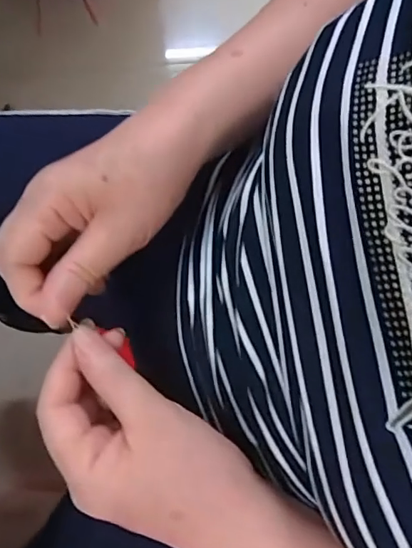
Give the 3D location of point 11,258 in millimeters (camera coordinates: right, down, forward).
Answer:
(-96, -8, 228)

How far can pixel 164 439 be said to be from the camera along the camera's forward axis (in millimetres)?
224

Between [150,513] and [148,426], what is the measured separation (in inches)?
1.38

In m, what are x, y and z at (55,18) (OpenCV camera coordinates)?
(-0.347, -0.588, 1.031)

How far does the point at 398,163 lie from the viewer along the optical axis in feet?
0.612

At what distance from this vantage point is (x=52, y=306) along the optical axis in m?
0.229

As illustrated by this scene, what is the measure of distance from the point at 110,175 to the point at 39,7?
1.019 m

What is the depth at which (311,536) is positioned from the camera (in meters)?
0.233

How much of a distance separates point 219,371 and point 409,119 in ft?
0.541

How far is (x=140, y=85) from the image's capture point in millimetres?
1088

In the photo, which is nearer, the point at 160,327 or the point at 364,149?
the point at 364,149

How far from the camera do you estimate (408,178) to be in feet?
0.606

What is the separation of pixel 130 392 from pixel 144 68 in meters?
1.004

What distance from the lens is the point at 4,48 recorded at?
99.3 centimetres

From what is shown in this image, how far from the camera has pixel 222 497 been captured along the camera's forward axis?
0.220 metres

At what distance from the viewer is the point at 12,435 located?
37.43 inches

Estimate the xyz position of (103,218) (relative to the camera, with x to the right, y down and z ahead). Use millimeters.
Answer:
(-51, -28, 234)

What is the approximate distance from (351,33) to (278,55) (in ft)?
0.224

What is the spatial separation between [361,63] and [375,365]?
11.7 centimetres
